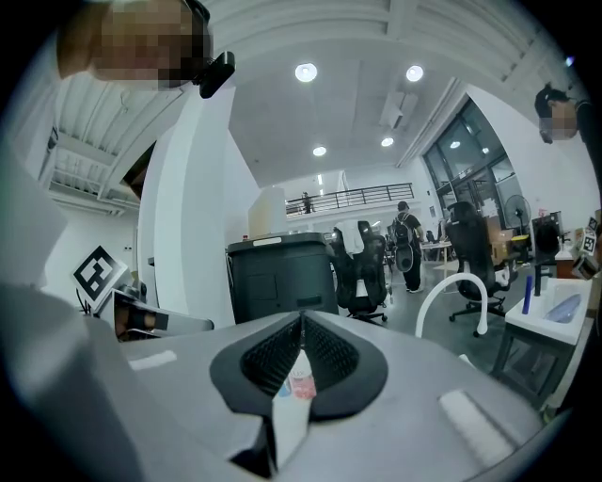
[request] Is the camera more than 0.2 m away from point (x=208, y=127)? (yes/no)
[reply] Yes
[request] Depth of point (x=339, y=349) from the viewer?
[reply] 0.07 m
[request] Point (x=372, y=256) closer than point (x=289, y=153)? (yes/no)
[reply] Yes
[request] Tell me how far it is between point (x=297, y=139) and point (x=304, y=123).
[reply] 0.72 m
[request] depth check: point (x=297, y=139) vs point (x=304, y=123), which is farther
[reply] Point (x=297, y=139)
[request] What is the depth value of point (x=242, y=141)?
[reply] 4.42 m
